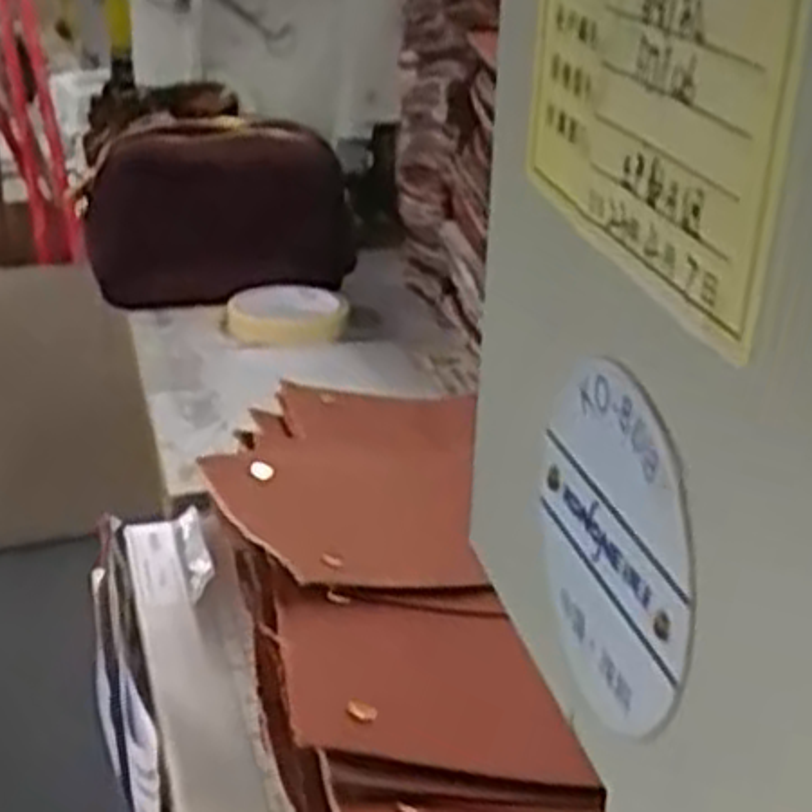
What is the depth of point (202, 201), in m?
0.93
